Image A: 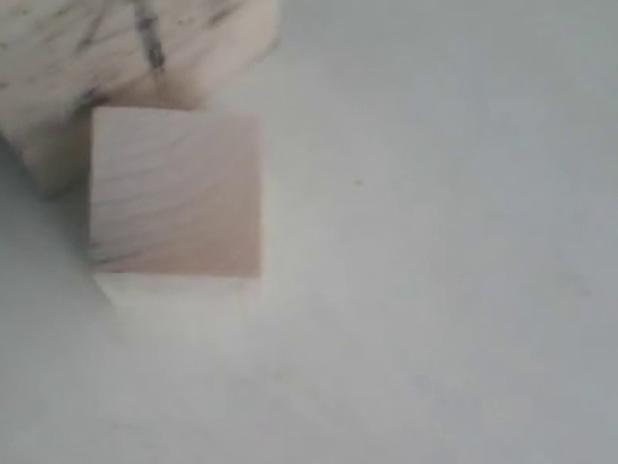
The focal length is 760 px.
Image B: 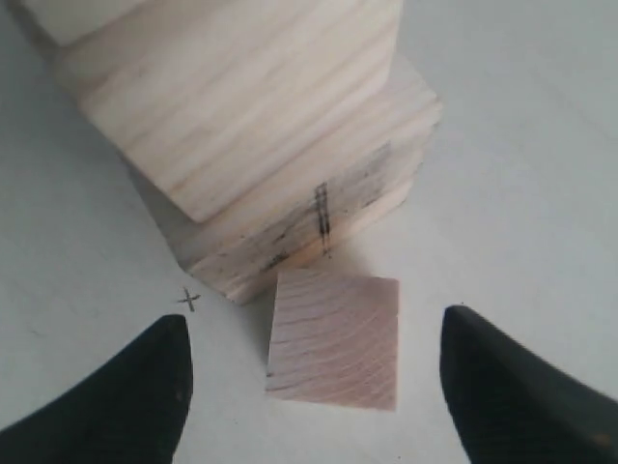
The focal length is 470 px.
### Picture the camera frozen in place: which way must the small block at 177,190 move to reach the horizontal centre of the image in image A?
right

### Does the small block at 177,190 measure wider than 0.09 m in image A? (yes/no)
no

